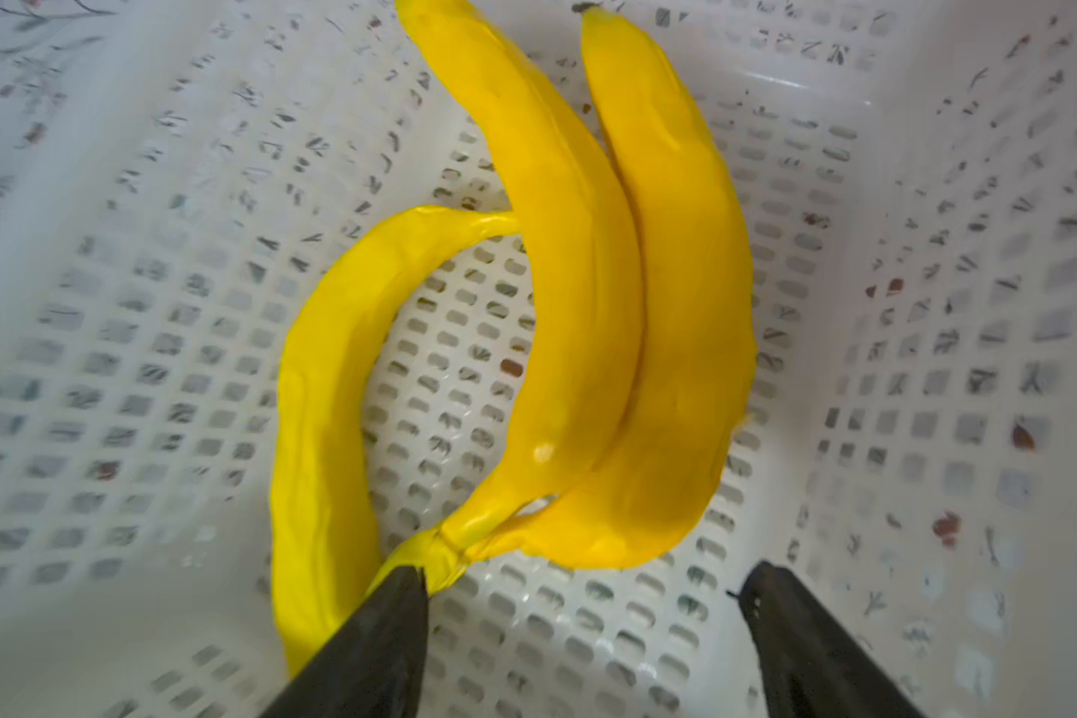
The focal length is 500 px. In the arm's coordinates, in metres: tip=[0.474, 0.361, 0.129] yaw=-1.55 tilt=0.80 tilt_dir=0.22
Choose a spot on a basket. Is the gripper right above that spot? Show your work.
Basket: at (980, 104)
Where the gripper would land: (635, 557)
Offset right in the image ≈ 0.108 m
Offset up in the image ≈ 0.120 m
Image right, in the arm's axes = (cos(yaw), sin(yaw)) = (cos(-1.55), sin(-1.55)) = (0.021, -1.000)
Image up, in the arm's axes = (-sin(yaw), cos(yaw)) = (1.000, 0.021)
Move = offset right · image right + offset up · image up = 0.108 · (0.021, -1.000) + 0.120 · (1.000, 0.021) = (0.122, -0.105) m
Target = tip + move = (0.474, 0.361) + (0.122, -0.105) = (0.596, 0.256) m
Length of the move = √(0.122² + (-0.105)²) = 0.161 m
Lined up (within 0.02 m)? 0.161 ≥ 0.02, so no
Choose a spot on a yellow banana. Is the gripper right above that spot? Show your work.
Yellow banana: at (326, 525)
Where the gripper would land: (635, 557)
Offset right in the image ≈ -0.108 m
Offset up in the image ≈ 0.006 m
Image right, in the arm's axes = (cos(yaw), sin(yaw)) = (cos(-1.55), sin(-1.55)) = (0.021, -1.000)
Image up, in the arm's axes = (-sin(yaw), cos(yaw)) = (1.000, 0.021)
Move = offset right · image right + offset up · image up = -0.108 · (0.021, -1.000) + 0.006 · (1.000, 0.021) = (0.004, 0.108) m
Target = tip + move = (0.474, 0.361) + (0.004, 0.108) = (0.478, 0.469) m
Length of the move = √(0.004² + 0.108²) = 0.108 m
Lined up (within 0.02 m)? 0.108 ≥ 0.02, so no
